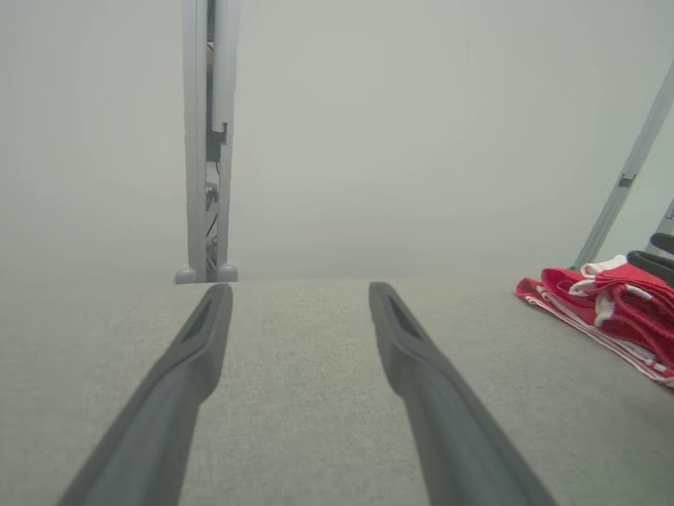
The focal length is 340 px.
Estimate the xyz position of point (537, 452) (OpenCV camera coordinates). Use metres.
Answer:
(0.130, 0.129, 0.225)

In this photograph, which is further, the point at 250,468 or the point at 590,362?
the point at 590,362

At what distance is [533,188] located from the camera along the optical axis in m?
0.862

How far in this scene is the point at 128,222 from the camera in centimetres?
56.7

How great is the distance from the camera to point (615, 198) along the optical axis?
3.155 ft

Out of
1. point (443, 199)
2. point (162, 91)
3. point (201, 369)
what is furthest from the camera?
point (443, 199)

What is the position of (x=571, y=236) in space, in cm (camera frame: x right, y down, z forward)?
(63.6, -4.4, 98.3)

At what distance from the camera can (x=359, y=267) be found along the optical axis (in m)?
0.795

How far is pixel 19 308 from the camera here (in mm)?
273

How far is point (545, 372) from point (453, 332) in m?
0.081

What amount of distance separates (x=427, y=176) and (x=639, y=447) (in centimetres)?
58.7

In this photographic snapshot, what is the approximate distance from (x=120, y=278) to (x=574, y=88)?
1.006 meters

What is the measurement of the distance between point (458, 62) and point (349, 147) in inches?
9.94

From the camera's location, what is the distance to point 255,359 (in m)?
0.259

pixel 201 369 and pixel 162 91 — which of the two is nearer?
pixel 201 369

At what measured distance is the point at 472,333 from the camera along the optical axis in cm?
34.9

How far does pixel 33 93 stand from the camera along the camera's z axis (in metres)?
0.447

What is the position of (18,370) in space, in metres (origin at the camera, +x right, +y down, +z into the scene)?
(-0.217, 0.080, 0.209)

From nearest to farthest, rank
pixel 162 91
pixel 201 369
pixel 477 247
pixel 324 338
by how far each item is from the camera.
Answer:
1. pixel 201 369
2. pixel 324 338
3. pixel 162 91
4. pixel 477 247

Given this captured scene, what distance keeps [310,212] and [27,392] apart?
0.549 metres

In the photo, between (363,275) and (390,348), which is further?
(363,275)

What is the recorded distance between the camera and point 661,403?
0.297 meters

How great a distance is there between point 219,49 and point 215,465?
565mm
